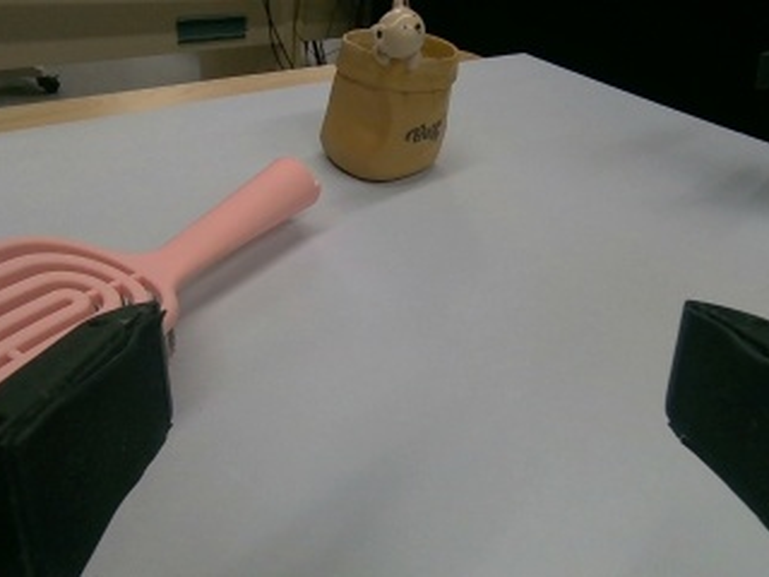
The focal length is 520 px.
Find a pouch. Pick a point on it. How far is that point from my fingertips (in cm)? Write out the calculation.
Where the fingertips would meet: at (407, 323), depth ≈ 11.4 cm
Pouch: at (390, 106), depth ≈ 31.1 cm
Forward = object depth - fingertip depth = 31.1 - 11.4 = 19.7 cm
Right of the fingertips ≈ 0.6 cm
Down from the fingertips ≈ -11.6 cm
Straight-line distance = √(forward² + right² + down²) = √(19.7² + 0.6² + (-11.6)²) = 22.9 cm
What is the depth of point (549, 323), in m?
0.253
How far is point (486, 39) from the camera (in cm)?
94.7
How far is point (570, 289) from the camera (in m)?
0.277
